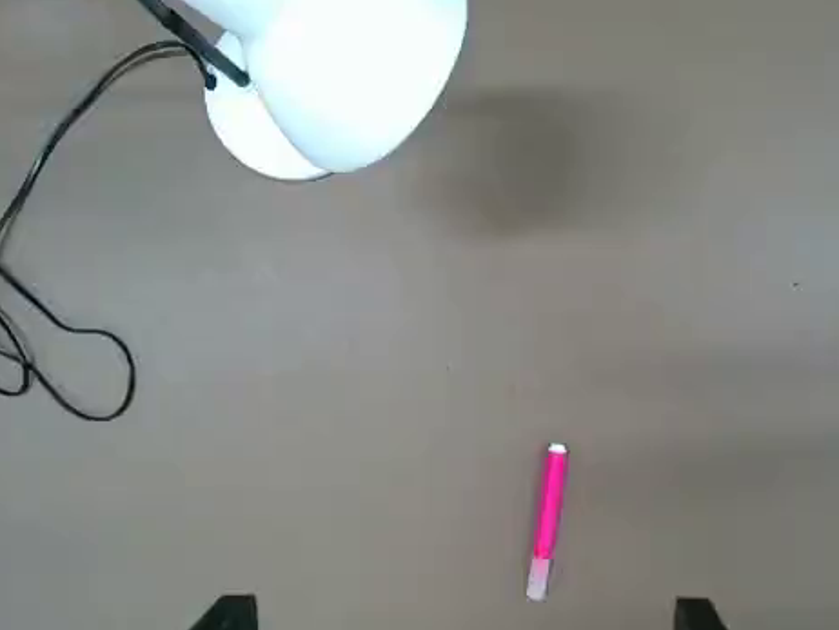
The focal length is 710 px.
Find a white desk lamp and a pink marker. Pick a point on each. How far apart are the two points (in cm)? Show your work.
White desk lamp: pixel (345, 24), depth ~ 28.8 cm
Pink marker: pixel (560, 456), depth ~ 58.6 cm
Offset across the image ~ 23.7 cm
Depth offset = 58.6 - 28.8 = 29.8 cm
Straight-line distance = sqrt(offset across the image**2 + depth offset**2) = sqrt(23.7**2 + 29.8**2) = 38.1 cm
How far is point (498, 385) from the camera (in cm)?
59.3
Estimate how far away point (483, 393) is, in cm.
59.3
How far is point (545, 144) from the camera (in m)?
0.580
